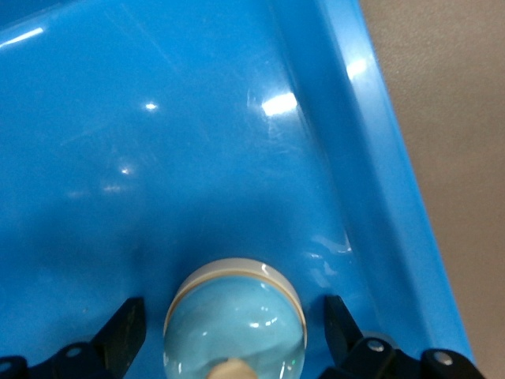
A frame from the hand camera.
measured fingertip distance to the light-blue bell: 5 cm.
